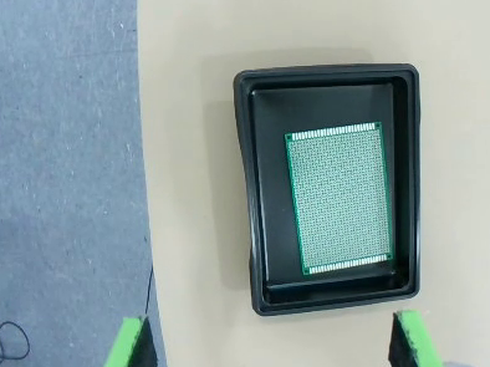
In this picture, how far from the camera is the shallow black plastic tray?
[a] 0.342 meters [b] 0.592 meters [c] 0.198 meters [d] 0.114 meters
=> a
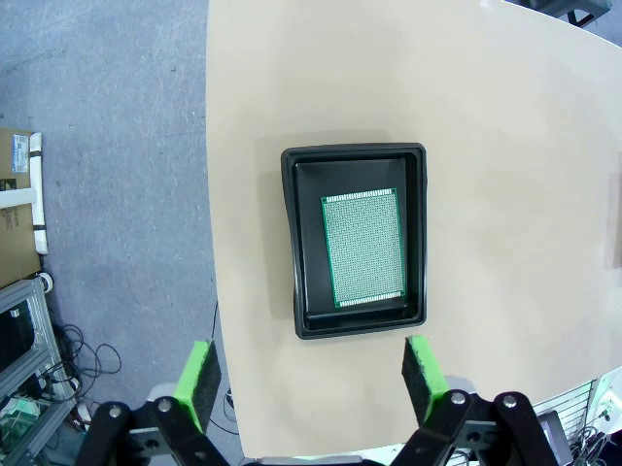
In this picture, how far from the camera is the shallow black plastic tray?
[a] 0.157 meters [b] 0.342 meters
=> b
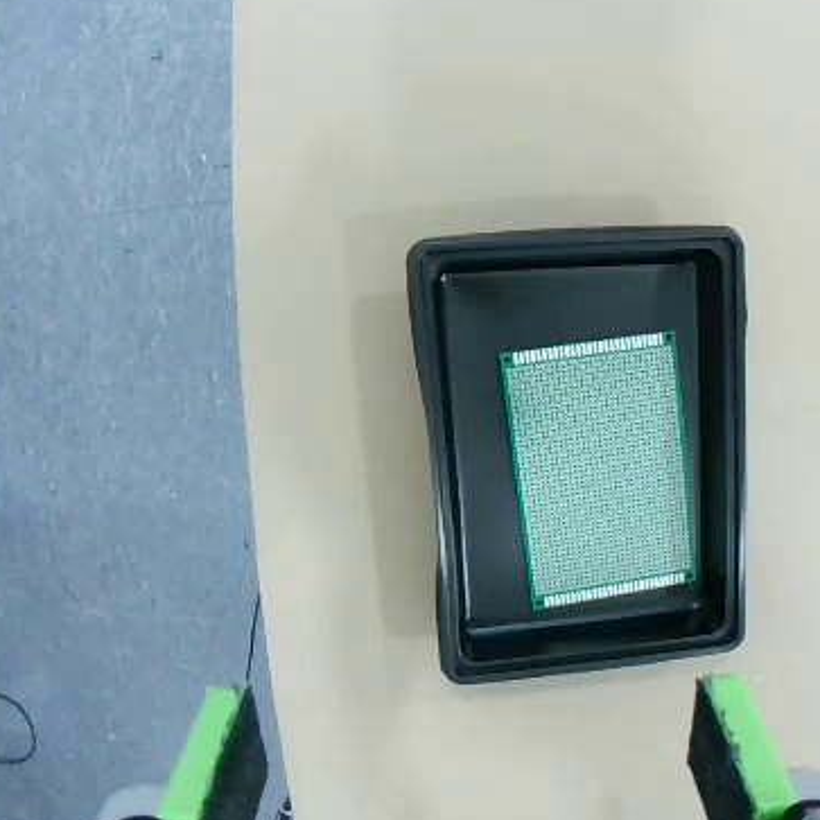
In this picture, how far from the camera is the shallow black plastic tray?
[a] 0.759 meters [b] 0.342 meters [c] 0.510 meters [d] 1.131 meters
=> b
